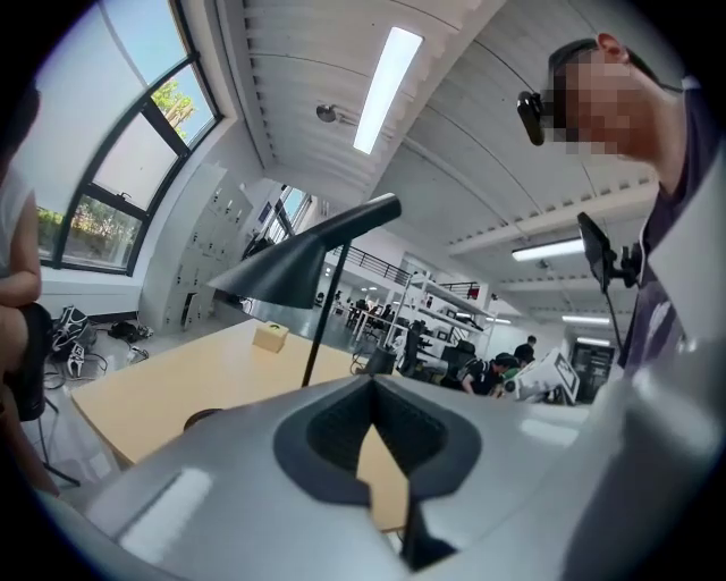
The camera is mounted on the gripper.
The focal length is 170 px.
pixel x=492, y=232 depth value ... 2.2 metres
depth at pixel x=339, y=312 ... 4.8 metres
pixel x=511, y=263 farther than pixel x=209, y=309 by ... 0.8 metres
